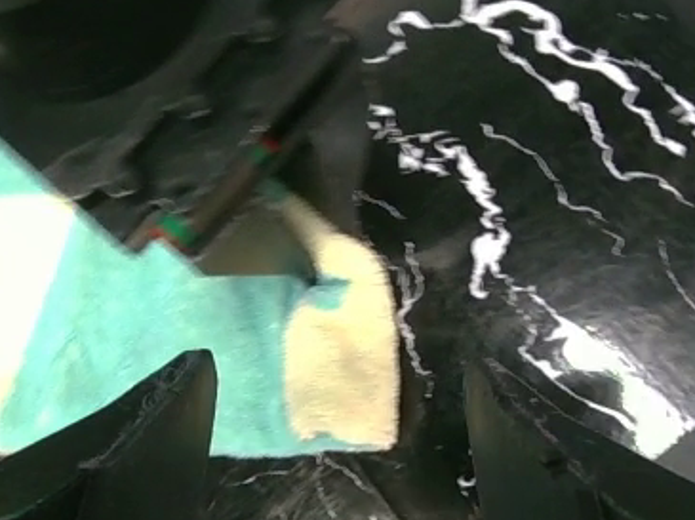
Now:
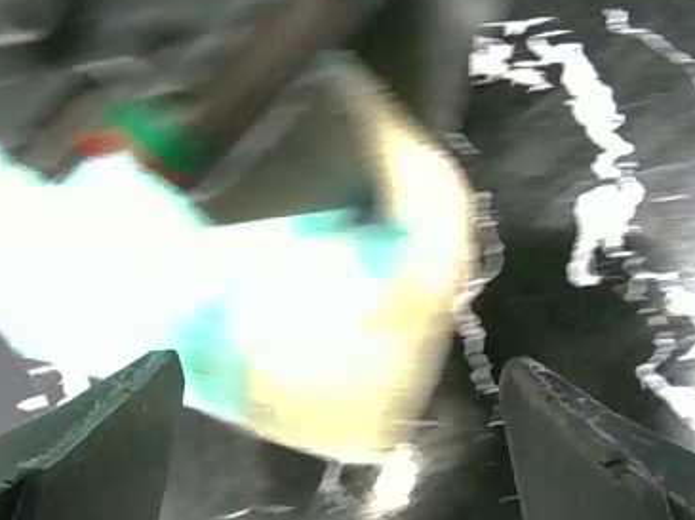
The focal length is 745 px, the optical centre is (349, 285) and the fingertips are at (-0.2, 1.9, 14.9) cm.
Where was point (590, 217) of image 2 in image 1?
[480, 254]
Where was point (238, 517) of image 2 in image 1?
[251, 482]
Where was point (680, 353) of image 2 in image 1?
[544, 337]
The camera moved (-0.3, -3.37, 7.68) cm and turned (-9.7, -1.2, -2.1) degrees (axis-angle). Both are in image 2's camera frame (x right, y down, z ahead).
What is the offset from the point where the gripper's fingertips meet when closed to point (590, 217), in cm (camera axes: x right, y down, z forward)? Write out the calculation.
In image 1: (480, 254)
Lens distortion: small
With the camera's turn undone = (480, 254) rotated by (9.7, 1.2, 2.1) degrees = (503, 130)
Parallax in x = 503 - 590 = -87 px
Pixels from centre = 503 - 349 = 154 px
Depth = (focal length · move right - pixels from centre · move ahead) / parallax = (745 · (-0.3) - 154 · 7.68) / (-87) = (-223.5 - 1182.72) / (-87) = -1406.22 / (-87) = 16.2 cm
Right of the camera = (x - centre x) · depth / focal length = (590 - 349) · 16.2 / 745 = 5.2 cm
Down from the camera = (y - centre y) · depth / focal length = (217 - 285) · 16.2 / 745 = -1.5 cm
From the fingertips = (right, down, depth) - fingertips = (5.2, -1.5, 16.2) - (-0.2, 1.9, 14.9) = (5.4, -3.4, 1.3) cm
Between the fingers? no
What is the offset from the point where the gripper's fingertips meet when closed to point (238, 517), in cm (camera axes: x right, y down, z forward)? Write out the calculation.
In image 1: (251, 482)
Lens distortion: small
With the camera's turn undone = (251, 482) rotated by (9.7, 1.2, 2.1) degrees = (265, 348)
Parallax in y = 348 - 517 = -169 px
Pixels from centre = 348 - 285 = 63 px
Depth = (focal length · move down - pixels from centre · move ahead) / parallax = (745 · (-3.37) - 63 · 7.68) / (-169) = (-2510.65 - 483.84) / (-169) = -2994.49 / (-169) = 17.7 cm
Right of the camera = (x - centre x) · depth / focal length = (238 - 349) · 17.7 / 745 = -2.6 cm
Down from the camera = (y - centre y) · depth / focal length = (517 - 285) · 17.7 / 745 = 5.5 cm
From the fingertips = (right, down, depth) - fingertips = (-2.6, 5.5, 17.7) - (-0.2, 1.9, 14.9) = (-2.4, 3.6, 2.8) cm
Between the fingers? no
